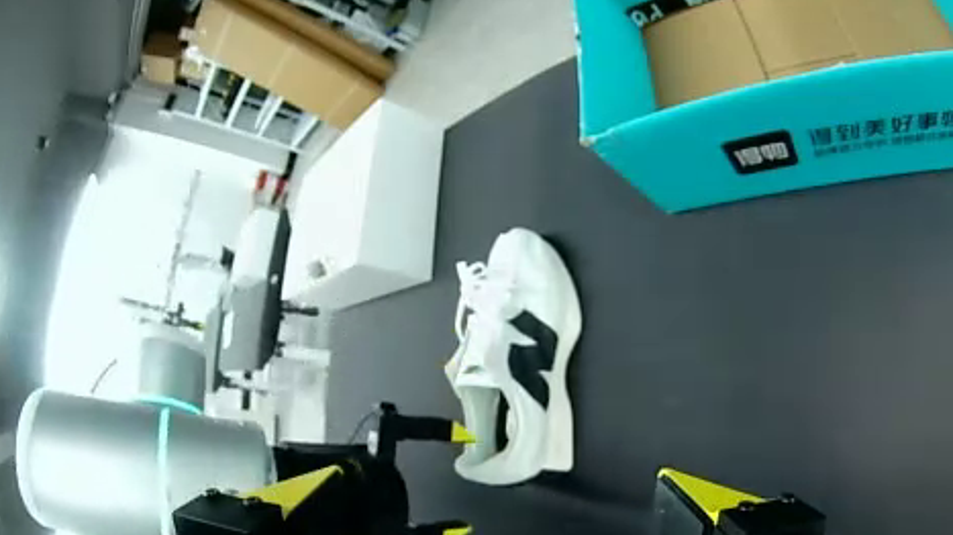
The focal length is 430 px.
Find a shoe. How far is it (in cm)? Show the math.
Location: (521, 311)
Endpoints: (504, 485), (520, 228)
Size in pixels = sqrt((520 - 504)^2 + (485 - 228)^2) = 257 px
Physical size ≈ 28.5 cm
Distance from the camera = focal length * physical size / size in pixels = 430 * 28.5 / 257 = 47.7 cm
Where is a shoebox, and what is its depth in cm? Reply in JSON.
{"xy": [796, 31], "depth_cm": 30.5}
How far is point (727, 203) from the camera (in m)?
0.369
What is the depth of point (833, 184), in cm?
29.1
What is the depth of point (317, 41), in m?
2.631
